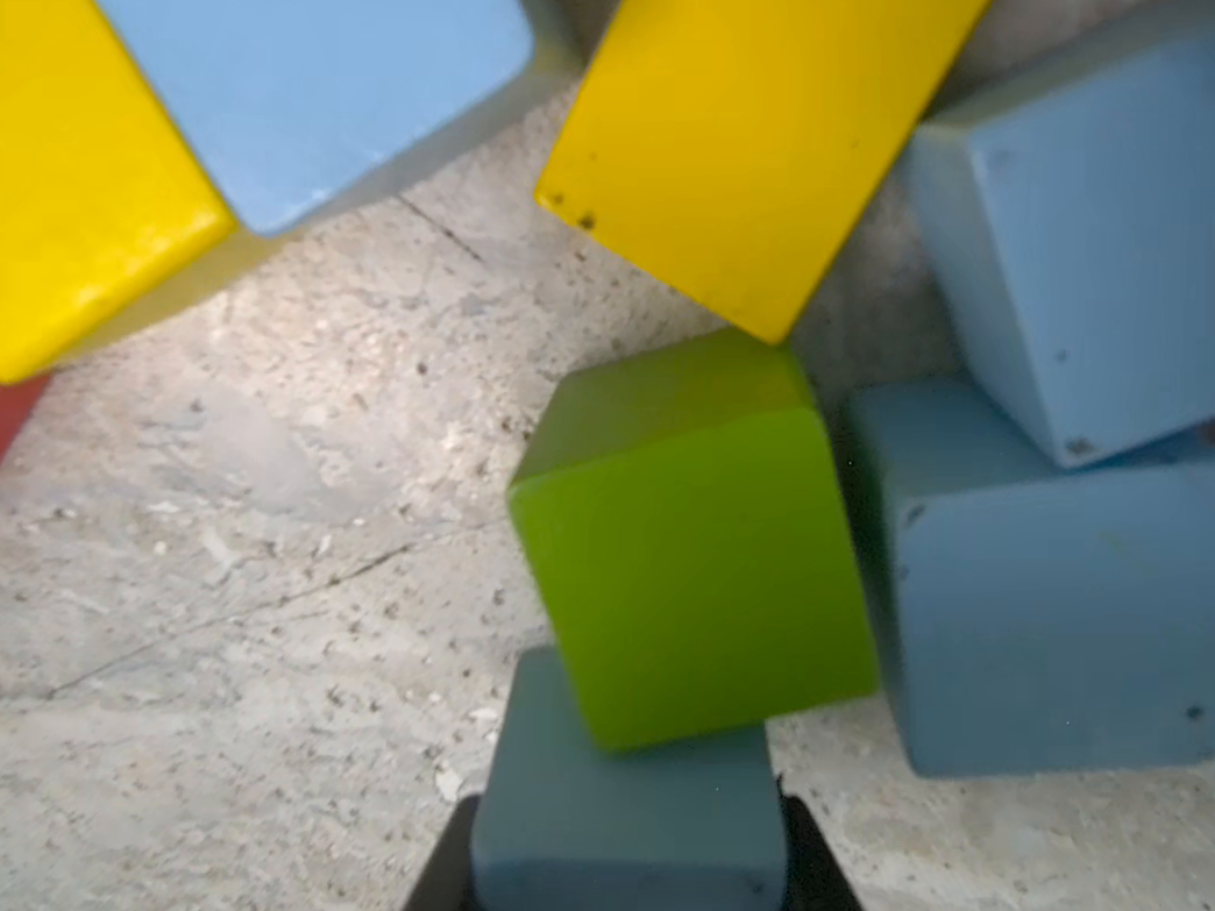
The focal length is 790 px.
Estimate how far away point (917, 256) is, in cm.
9.2
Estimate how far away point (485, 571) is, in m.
0.11
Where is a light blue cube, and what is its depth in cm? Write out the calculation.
Position in the image: (627, 854)
Edge pixels: (472, 859), (784, 874)
Span in the image = √((784 − 472)² + (874 − 859)²) = 312 px
Real span ≈ 2.9 cm
Distance from the camera = focal length × real span / span in the image = 790 × 2.9 / 312 = 7.3 cm
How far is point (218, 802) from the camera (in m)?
0.13
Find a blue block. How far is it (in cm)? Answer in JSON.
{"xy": [1163, 200], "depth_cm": 6.1}
